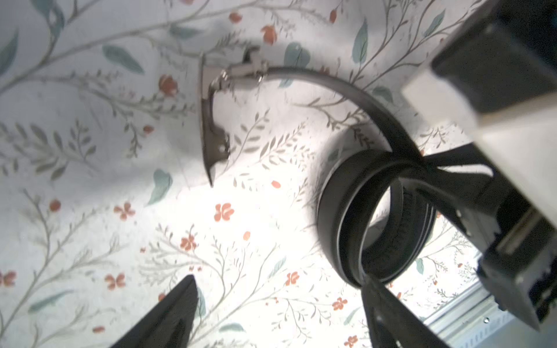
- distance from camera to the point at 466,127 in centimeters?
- 8.6 cm
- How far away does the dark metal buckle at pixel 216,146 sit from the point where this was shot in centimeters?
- 14.1 cm
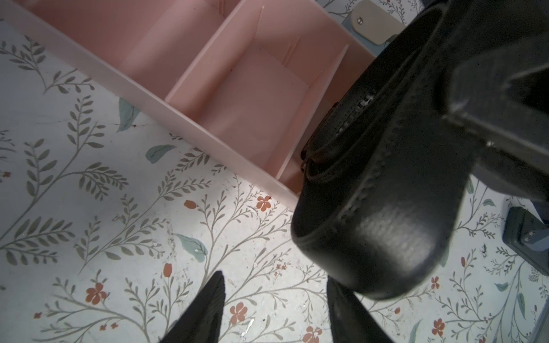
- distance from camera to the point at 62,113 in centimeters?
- 14.6 cm
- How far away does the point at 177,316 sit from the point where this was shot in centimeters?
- 15.4 cm
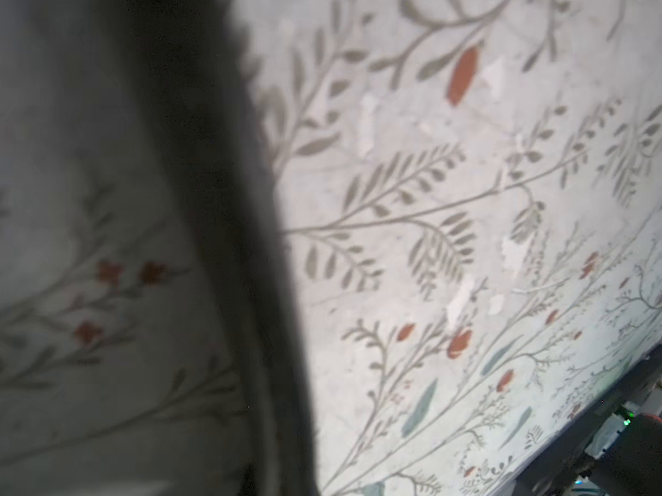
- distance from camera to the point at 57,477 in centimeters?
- 5.6 cm
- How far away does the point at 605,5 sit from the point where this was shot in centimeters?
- 10.6 cm
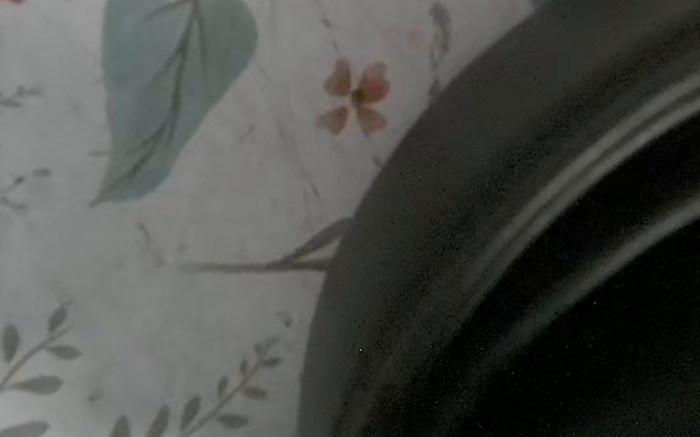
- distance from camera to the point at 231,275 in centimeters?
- 9.6 cm
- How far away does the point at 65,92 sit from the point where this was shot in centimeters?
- 8.5 cm
